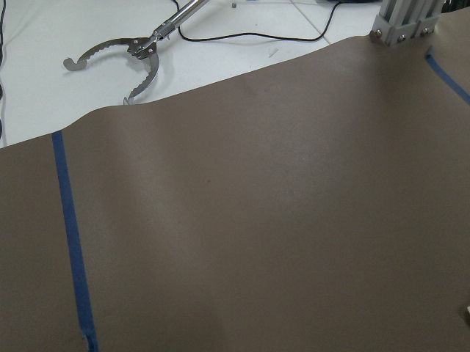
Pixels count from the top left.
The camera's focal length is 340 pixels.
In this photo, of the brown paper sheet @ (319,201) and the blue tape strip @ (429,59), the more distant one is the blue tape strip.
